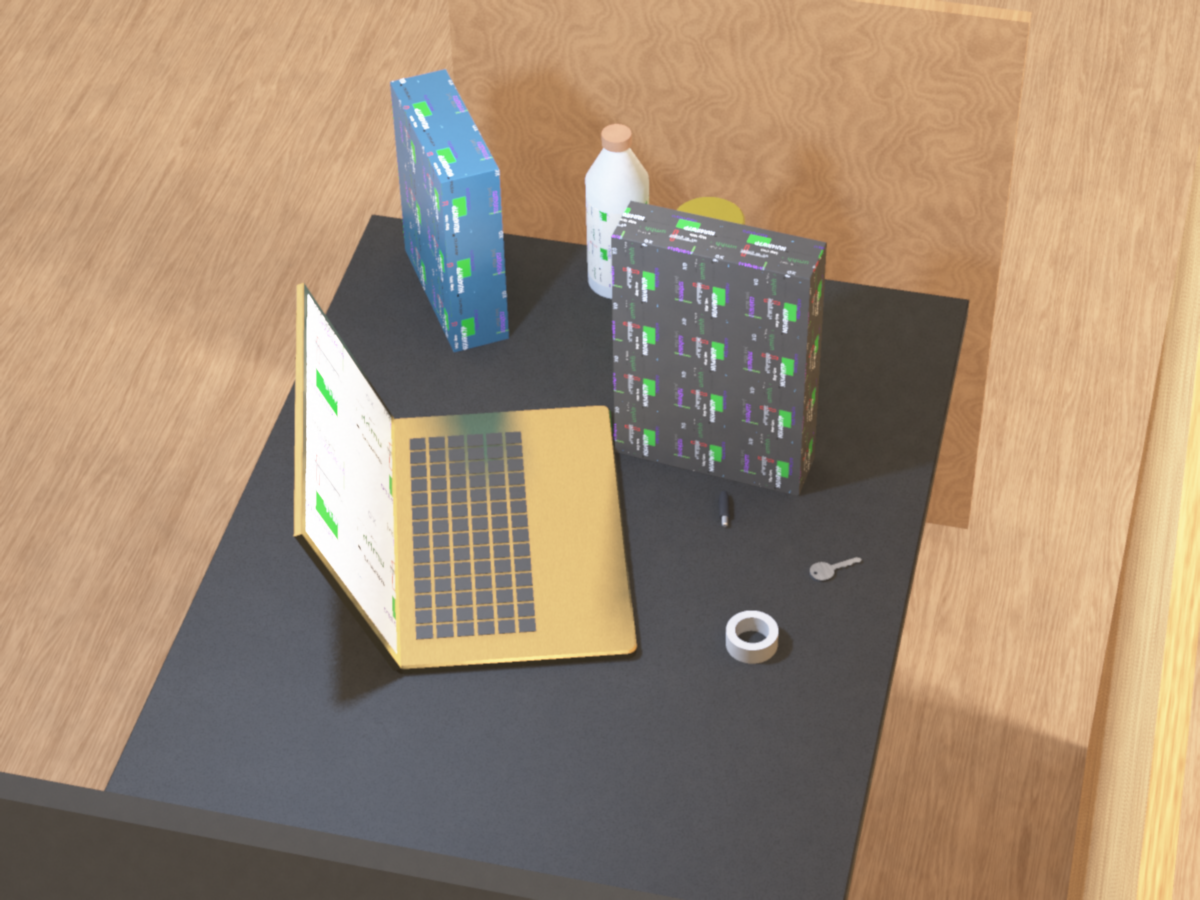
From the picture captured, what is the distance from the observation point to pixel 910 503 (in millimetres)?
2520

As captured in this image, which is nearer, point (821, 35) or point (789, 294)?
point (789, 294)

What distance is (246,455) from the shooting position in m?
3.596

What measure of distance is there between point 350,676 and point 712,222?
0.532 metres

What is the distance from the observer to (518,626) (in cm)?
240.1

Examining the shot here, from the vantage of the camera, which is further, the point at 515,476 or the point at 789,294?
the point at 515,476

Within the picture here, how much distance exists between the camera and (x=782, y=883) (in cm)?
220.8

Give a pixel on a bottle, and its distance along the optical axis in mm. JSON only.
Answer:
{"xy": [610, 200], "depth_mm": 2643}

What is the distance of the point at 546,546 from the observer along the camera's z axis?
2472mm

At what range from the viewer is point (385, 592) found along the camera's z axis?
2.395 meters

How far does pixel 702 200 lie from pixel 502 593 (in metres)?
0.485

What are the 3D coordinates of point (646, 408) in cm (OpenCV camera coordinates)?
(4.5, -4.0, 251.7)

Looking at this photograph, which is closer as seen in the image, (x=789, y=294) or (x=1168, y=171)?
(x=789, y=294)

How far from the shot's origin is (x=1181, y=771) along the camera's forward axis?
1576 millimetres

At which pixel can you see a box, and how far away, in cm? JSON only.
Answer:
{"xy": [450, 209], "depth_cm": 255.0}

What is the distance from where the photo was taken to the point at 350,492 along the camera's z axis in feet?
7.849

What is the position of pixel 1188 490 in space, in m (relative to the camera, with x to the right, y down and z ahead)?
(0.395, 0.027, 1.742)

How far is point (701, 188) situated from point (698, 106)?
124 mm

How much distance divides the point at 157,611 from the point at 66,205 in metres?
0.866
